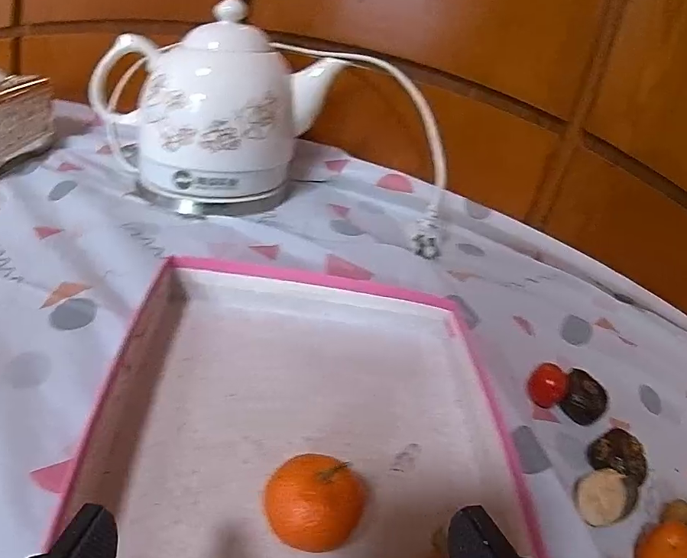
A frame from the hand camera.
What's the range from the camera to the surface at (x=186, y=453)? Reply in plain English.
I'd say 18.9 centimeters.
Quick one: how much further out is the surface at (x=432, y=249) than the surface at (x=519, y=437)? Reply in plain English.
Something like 18.2 centimeters.
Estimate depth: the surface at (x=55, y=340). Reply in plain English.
Approximately 23.1 centimeters.
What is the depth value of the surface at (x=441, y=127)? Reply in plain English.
Depth: 50.3 centimeters.
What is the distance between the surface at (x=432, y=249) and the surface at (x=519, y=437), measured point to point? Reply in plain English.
Roughly 21.5 centimeters.
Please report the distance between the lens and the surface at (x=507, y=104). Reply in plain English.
47.8 centimeters or so.
